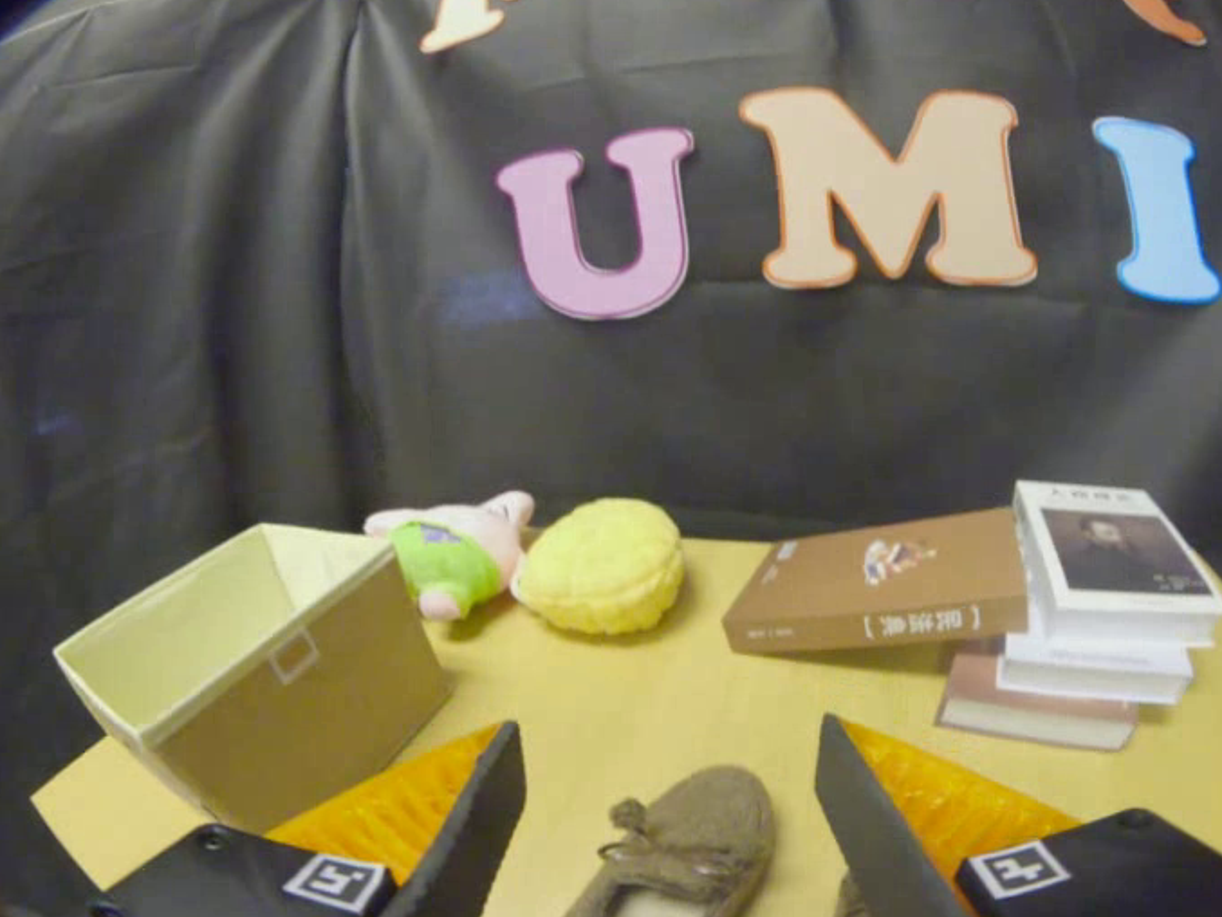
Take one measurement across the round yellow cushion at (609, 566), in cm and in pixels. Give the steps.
Real size ~ 15.2 cm
Edge pixels: (520, 566), (683, 566)
Size in the image = 683 - 520 = 163 px
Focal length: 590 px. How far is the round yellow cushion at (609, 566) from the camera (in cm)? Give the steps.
Distance = focal length * real size / size in the image = 590 * 15.2 / 163 = 55.0 cm
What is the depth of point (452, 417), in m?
0.939
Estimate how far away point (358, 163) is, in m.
0.769
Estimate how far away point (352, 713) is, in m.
0.373
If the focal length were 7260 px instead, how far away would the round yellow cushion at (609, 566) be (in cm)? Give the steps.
Distance = focal length * real size / size in the image = 7260 * 15.2 / 163 = 677.0 cm
